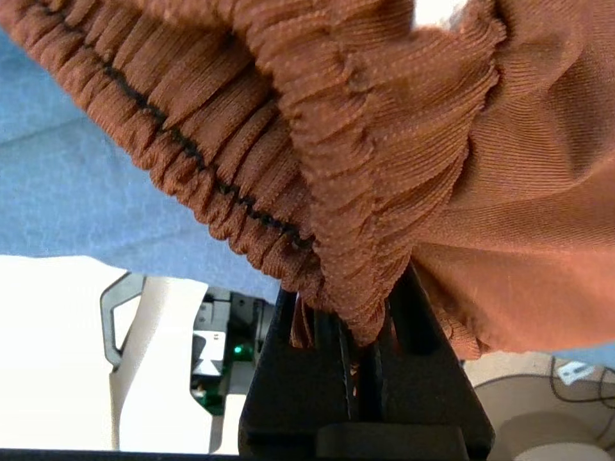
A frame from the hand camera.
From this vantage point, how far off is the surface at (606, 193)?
Estimated at 13 centimetres.
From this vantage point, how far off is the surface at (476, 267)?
Estimated at 14 centimetres.
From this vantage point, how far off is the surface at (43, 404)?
Estimated at 99 centimetres.
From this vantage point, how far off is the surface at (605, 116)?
Estimated at 11 centimetres.
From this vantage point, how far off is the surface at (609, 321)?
Estimated at 17 centimetres.
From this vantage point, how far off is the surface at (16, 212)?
Estimated at 15 centimetres.
